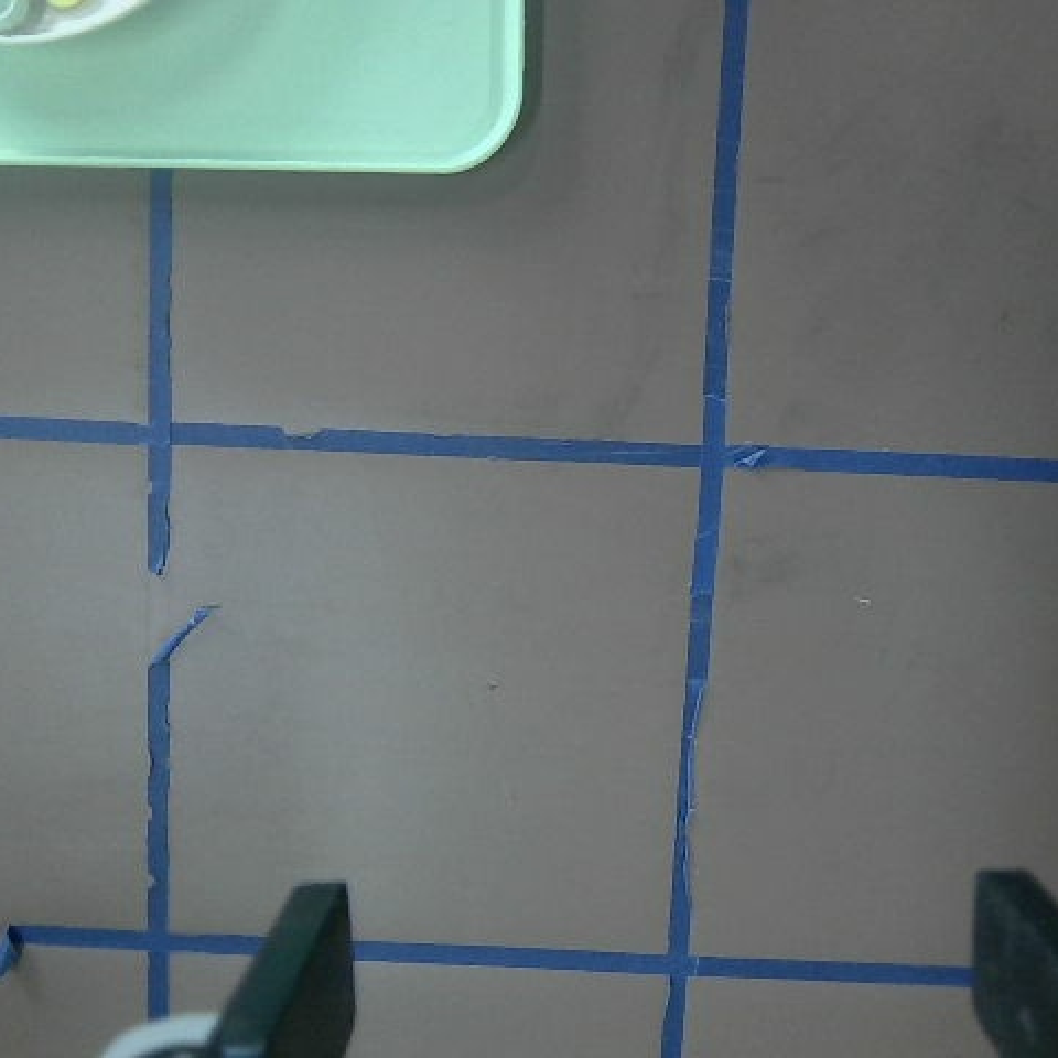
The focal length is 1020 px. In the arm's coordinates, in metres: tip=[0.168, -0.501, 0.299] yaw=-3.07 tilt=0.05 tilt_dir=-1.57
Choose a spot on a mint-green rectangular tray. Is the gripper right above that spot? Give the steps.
Mint-green rectangular tray: at (362, 87)
Spot straight below the gripper: (610, 627)
Offset right in the picture ~ -0.099 m
Offset up in the picture ~ 0.235 m
Picture right, in the arm's axes = (cos(yaw), sin(yaw)) = (cos(-3.07), sin(-3.07)) = (-0.997, -0.072)
Picture up, in the arm's axes = (-sin(yaw), cos(yaw)) = (0.072, -0.997)
Move = offset right * picture right + offset up * picture up = -0.099 * (-0.997, -0.072) + 0.235 * (0.072, -0.997) = (0.116, -0.227) m
Goal = tip + move = (0.168, -0.501) + (0.116, -0.227) = (0.284, -0.728) m
Length of the move = sqrt(0.116**2 + (-0.227)**2) = 0.255 m
Lined up (within 0.02 m)? 0.255 >= 0.02, so no
